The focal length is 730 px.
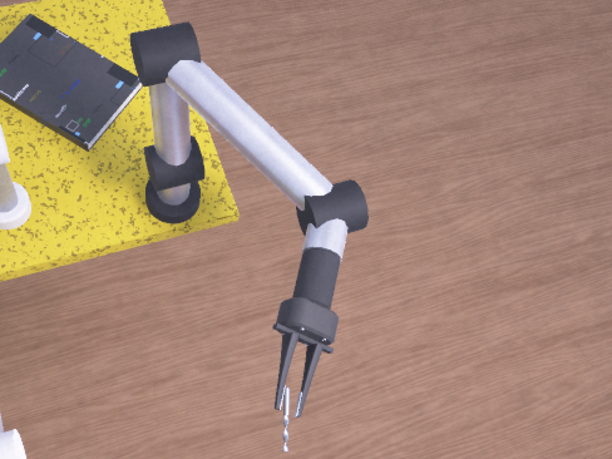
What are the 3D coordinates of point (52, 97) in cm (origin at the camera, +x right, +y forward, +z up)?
(-43.8, 124.9, 22.8)

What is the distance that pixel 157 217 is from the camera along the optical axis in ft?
3.950

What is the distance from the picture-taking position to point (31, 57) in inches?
50.18

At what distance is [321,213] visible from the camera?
3.135 feet

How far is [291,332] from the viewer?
0.888 meters

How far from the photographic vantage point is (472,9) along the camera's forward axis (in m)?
2.790

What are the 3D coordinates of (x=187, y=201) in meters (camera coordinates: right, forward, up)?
(-0.196, 1.200, 0.046)

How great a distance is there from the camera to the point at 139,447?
1.911 metres

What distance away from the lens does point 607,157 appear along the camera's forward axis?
2617 mm

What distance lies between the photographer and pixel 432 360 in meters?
2.176

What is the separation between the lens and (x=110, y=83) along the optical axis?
50.48 inches
